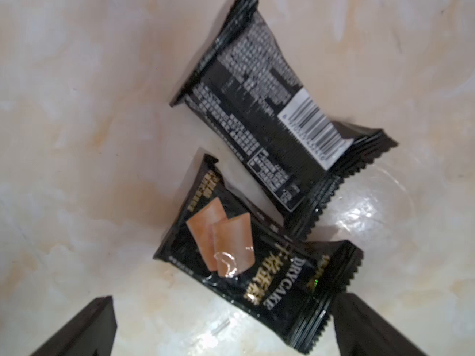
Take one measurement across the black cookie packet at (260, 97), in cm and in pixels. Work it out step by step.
Physical size ≈ 7.7 cm
Edges: (211, 44), (341, 183)
Apparent size = √((341 - 211)² + (183 - 44)²) = 190 px
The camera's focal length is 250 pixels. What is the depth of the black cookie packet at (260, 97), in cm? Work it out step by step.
Depth = focal length · physical size / apparent size = 250 · 7.7 / 190 = 10.1 cm
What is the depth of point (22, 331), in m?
0.146
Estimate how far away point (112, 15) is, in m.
0.122
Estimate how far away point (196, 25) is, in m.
0.118
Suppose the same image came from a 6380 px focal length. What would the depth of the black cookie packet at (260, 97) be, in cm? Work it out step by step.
Depth = focal length · physical size / apparent size = 6380 · 7.7 / 190 = 258.6 cm
